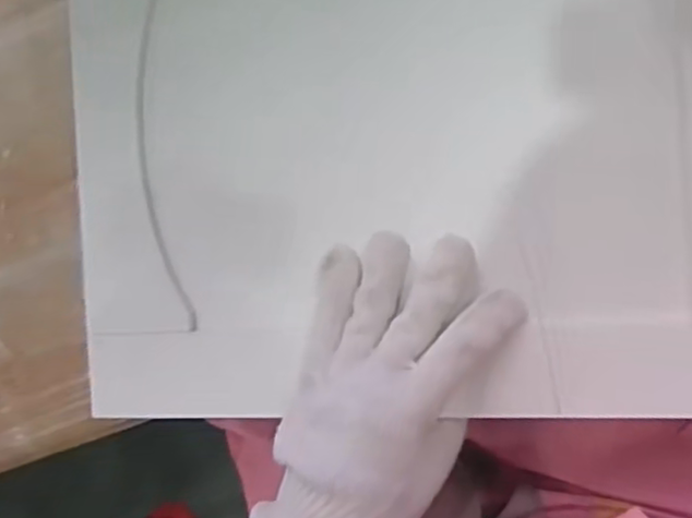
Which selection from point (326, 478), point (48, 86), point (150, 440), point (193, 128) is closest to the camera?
point (326, 478)

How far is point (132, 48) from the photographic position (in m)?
0.419

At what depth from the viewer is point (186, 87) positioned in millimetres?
417

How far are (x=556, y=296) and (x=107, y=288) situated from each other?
259 millimetres

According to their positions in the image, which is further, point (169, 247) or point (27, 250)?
point (27, 250)

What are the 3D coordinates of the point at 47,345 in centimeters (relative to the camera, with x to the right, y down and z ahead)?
(-18.0, 5.0, 49.2)

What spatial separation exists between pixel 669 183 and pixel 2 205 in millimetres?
406

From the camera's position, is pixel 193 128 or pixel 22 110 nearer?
pixel 193 128

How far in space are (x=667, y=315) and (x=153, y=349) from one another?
29.1cm

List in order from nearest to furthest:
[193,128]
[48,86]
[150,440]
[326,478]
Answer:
[326,478] → [193,128] → [48,86] → [150,440]

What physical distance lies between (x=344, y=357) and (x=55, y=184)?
22.7 cm

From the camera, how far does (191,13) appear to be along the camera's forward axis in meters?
0.412

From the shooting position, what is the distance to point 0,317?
0.492m

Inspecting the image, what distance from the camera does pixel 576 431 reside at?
43.0 cm

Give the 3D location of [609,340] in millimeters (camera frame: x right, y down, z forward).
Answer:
(137, 43, 343)

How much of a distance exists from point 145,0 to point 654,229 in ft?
1.035

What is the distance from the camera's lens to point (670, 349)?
0.328 meters

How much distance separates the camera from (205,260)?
0.425m

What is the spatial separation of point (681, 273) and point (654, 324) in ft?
0.098

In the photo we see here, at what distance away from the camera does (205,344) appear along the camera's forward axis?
0.430m

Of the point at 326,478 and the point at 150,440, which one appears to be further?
the point at 150,440

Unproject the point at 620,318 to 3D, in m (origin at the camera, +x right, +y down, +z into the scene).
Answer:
(0.142, 0.032, 0.340)

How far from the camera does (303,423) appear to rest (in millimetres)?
370
